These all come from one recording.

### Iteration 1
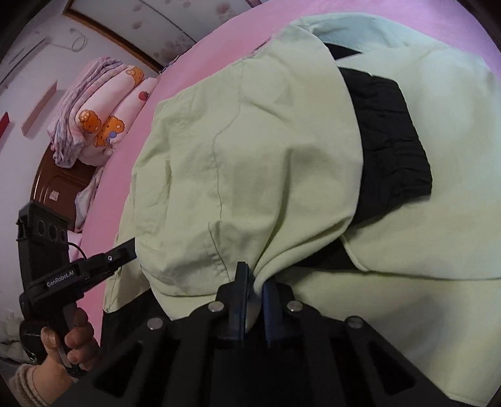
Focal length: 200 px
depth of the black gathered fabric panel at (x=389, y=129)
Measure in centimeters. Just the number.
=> 10.0

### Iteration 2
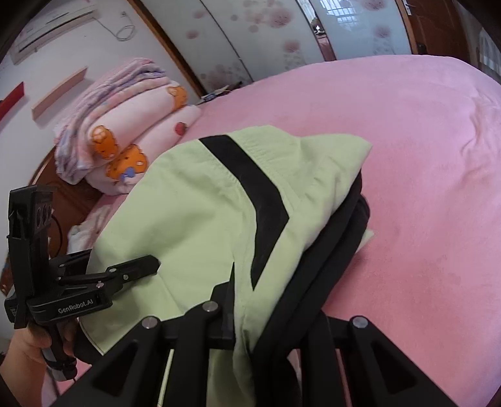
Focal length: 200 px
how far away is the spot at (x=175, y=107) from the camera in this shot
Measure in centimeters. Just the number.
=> 88.7
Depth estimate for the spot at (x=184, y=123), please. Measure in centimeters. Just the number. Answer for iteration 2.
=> 90.8
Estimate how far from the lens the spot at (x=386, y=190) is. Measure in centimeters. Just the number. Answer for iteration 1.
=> 9.1
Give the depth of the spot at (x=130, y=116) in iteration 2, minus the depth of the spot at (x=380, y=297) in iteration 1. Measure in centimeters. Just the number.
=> 57.4
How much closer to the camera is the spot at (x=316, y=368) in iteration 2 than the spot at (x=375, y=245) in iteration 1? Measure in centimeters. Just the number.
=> 5.0
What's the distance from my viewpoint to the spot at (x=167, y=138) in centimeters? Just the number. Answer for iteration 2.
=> 81.9
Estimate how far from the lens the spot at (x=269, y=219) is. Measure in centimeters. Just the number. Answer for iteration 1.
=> 11.1
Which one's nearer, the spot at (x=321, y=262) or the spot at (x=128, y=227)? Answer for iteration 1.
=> spot at (x=321, y=262)
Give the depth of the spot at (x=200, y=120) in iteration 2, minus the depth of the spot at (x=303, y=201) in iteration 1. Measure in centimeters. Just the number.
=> 82.8
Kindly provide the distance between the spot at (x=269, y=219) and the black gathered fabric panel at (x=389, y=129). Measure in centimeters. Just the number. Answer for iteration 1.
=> 9.9
